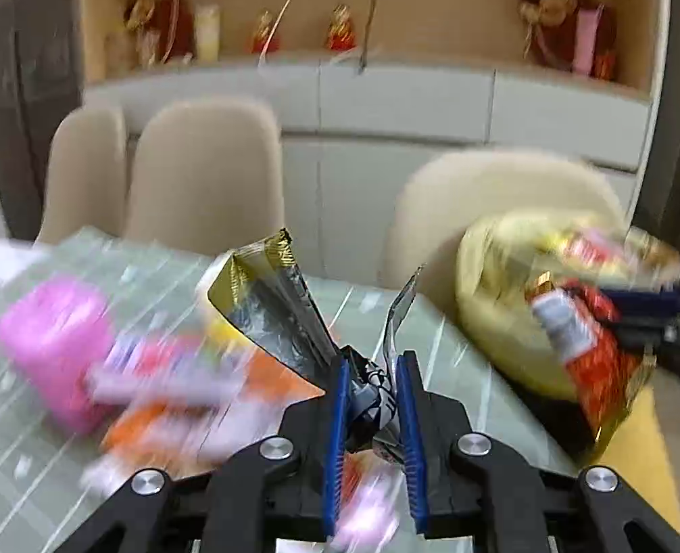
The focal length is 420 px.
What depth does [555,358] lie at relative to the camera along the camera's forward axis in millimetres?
320

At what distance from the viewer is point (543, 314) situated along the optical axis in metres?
0.19

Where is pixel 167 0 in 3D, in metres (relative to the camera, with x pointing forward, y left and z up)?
(1.110, 0.617, 0.942)

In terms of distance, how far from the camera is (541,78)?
79.5 centimetres

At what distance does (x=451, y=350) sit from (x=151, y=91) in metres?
1.13

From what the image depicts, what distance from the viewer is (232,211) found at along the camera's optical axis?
90.9 centimetres

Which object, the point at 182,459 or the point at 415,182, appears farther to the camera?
the point at 415,182

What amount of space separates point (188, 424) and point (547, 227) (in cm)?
41.8

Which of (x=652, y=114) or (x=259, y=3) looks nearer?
(x=652, y=114)

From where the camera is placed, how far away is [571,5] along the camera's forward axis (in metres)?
0.84

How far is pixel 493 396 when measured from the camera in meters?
0.30

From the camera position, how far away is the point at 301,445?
0.09m

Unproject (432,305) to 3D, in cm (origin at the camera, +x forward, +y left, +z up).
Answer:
(44.6, -10.2, -3.2)

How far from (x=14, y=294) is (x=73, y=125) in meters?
0.92

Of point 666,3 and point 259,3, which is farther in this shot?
point 259,3

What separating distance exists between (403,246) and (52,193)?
124.5cm

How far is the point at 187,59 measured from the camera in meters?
1.16

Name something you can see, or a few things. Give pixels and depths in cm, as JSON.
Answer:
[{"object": "red packet", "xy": [596, 358], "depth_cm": 16.7}, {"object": "pink box", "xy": [54, 346], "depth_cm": 21.7}, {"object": "yellow bag", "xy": [509, 297], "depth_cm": 36.8}]
